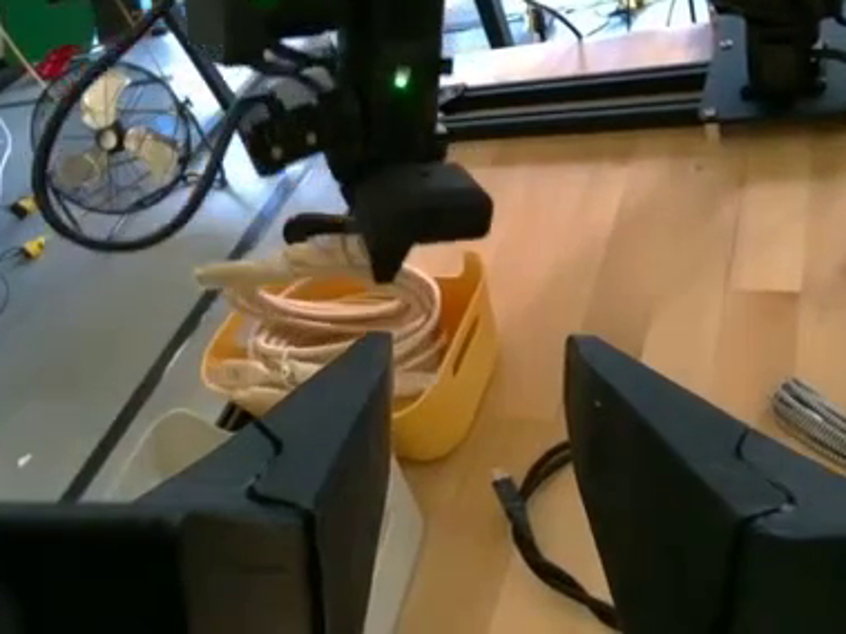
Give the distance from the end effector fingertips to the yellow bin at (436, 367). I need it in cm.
37.5 centimeters

